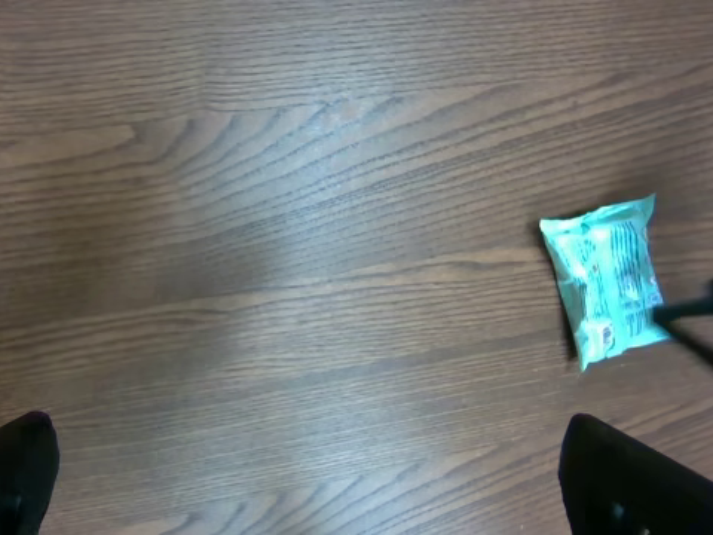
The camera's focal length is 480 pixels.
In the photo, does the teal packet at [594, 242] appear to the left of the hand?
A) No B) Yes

A

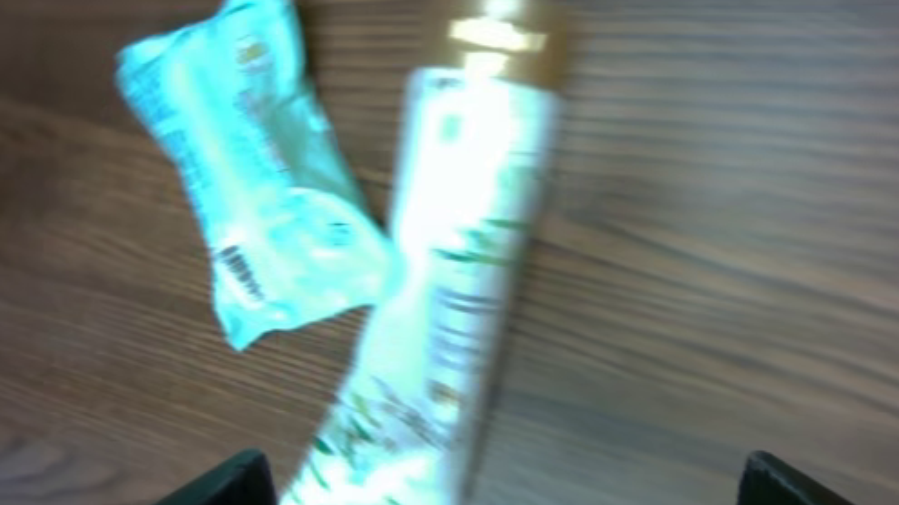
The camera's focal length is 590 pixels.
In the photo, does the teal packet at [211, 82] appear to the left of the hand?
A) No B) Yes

B

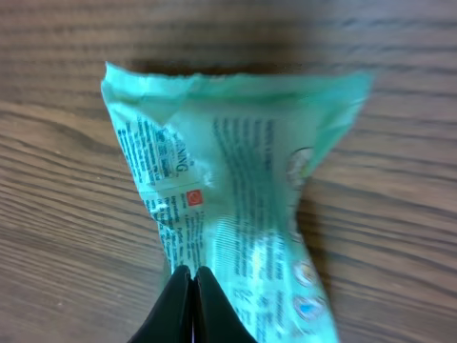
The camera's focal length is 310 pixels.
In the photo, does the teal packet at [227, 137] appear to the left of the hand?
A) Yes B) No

B

